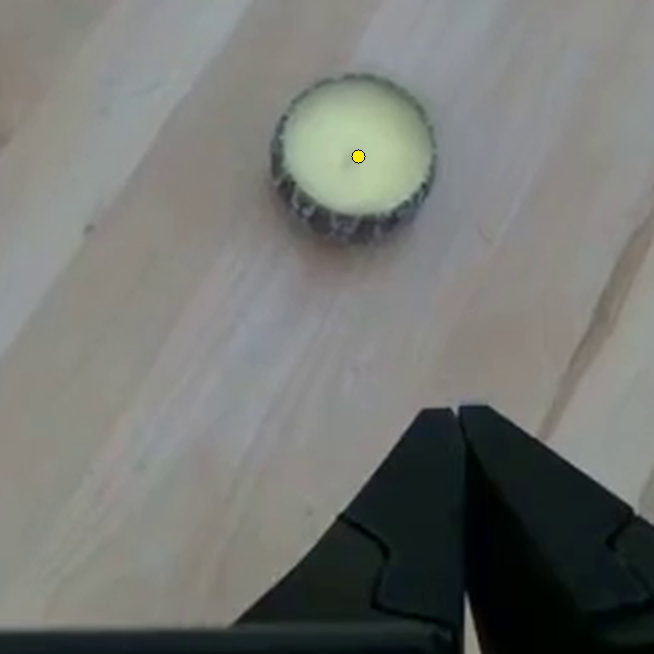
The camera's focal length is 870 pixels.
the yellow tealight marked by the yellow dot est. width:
0.062 m
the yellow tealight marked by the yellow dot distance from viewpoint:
0.325 m
